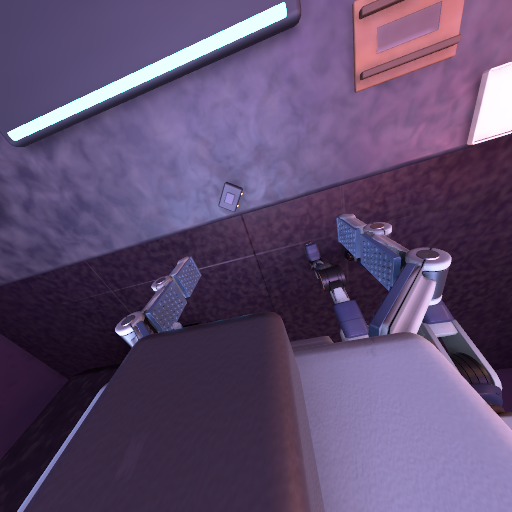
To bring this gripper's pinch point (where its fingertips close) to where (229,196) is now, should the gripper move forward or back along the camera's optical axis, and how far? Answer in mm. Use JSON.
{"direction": "forward", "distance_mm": 151}

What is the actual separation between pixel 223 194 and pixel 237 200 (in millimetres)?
27

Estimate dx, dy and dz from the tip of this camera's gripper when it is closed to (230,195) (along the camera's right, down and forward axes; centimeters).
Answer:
(-5.2, -10.1, 15.0)

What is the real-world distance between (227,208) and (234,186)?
4.2 centimetres

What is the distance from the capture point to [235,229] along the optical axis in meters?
1.163

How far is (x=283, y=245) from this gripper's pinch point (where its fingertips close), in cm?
105.7

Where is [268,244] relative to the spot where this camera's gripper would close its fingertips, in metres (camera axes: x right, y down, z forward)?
(0.078, -0.070, 1.039)

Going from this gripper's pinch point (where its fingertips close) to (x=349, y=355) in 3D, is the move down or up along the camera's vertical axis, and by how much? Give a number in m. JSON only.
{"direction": "down", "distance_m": 0.031}

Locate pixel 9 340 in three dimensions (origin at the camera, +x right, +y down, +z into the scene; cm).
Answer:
(-242.3, 83.1, 176.7)

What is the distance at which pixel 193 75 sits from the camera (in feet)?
0.861

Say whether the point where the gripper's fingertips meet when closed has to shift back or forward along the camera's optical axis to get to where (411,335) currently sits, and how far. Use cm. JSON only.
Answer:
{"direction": "back", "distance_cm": 13.0}

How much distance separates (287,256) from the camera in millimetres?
1253

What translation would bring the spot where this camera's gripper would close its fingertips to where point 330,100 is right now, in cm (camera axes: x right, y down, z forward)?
(10.7, -22.9, 10.1)

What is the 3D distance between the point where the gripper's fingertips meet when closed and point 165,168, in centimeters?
27.2

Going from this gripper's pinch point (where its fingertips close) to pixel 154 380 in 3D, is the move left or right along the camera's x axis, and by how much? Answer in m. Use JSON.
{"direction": "left", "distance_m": 0.022}

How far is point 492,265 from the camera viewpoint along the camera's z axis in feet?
4.126

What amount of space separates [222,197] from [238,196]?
2.9 centimetres

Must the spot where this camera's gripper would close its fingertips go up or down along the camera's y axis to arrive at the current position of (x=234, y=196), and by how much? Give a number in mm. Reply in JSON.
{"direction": "up", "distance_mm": 100}

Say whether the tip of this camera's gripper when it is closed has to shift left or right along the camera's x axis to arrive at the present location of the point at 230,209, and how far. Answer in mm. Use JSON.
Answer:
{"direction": "left", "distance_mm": 54}

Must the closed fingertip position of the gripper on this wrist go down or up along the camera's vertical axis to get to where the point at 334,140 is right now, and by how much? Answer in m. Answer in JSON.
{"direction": "up", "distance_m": 0.184}
